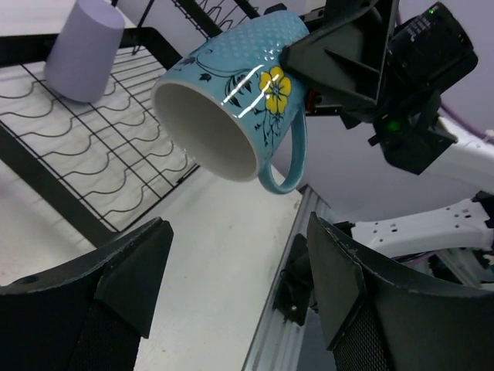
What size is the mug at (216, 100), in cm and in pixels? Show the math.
Actual span ≈ 9.4 cm
Edges: (151, 99), (303, 102)
Span in pixels = √((303 − 151)² + (102 − 99)²) = 152 px
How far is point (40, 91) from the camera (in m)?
0.431
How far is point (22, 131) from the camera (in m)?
0.386
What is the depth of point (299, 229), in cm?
70.4
